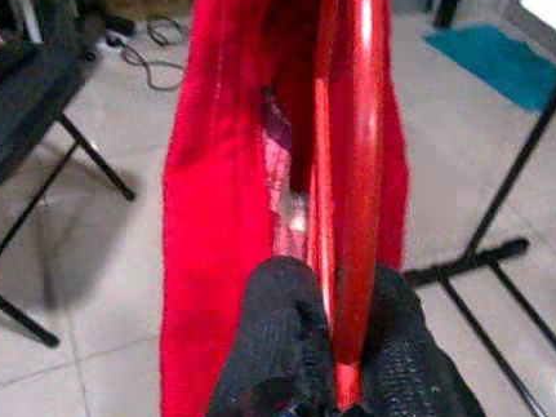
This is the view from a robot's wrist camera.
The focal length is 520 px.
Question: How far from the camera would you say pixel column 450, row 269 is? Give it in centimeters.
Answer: 106.7

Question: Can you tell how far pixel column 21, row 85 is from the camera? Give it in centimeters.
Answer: 86.7

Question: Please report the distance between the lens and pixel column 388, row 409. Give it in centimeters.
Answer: 6.1

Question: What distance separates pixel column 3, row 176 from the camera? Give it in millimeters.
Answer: 763

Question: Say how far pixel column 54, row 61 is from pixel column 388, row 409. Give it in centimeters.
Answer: 98.2

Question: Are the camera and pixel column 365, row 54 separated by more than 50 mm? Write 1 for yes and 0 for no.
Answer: 1

